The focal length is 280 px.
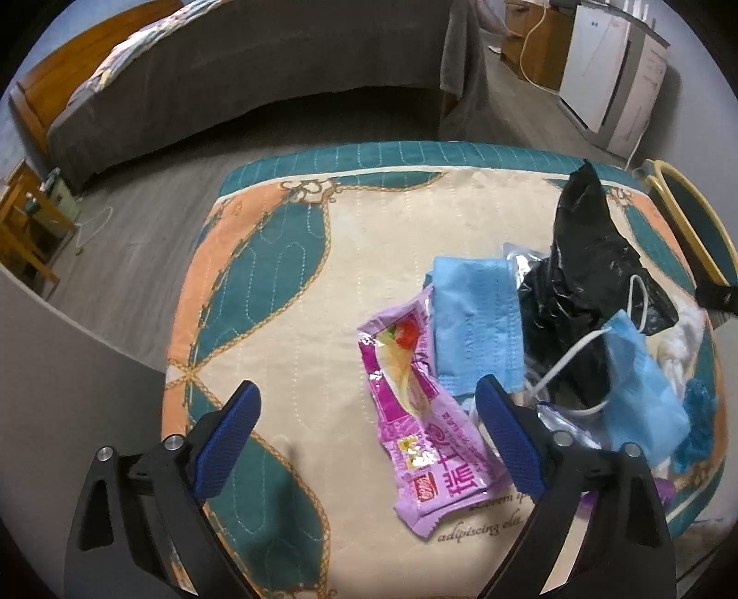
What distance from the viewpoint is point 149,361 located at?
41.8 centimetres

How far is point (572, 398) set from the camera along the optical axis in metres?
0.114

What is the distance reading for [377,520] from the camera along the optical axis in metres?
0.117

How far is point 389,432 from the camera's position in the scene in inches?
5.28

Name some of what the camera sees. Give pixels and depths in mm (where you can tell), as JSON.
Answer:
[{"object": "black plastic bag", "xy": [596, 271], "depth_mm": 127}, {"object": "white appliance", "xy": [609, 70]}, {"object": "blue face mask", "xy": [476, 327], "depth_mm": 141}, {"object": "patterned quilted mat", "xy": [294, 286], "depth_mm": 184}, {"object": "purple snack wrapper", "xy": [414, 414], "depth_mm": 134}, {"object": "grey-covered bed", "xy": [230, 70]}]

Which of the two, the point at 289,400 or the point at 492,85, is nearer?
the point at 289,400

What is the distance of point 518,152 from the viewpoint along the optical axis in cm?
22.9

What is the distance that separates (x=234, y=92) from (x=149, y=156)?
576 millimetres

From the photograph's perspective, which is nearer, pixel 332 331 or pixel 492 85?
pixel 332 331

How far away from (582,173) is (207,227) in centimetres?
29.5

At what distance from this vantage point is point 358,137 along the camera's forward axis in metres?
0.659

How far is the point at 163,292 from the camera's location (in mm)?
485

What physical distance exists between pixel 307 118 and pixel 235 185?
26.79 inches

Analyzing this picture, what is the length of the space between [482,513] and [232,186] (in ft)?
1.060

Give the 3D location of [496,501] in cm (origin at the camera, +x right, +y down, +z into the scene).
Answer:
(6.9, 10.7, 11.6)

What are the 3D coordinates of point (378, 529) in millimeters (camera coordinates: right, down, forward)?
(5, 118, 114)

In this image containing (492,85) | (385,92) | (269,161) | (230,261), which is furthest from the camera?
(492,85)

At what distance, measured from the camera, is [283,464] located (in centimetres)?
13.3
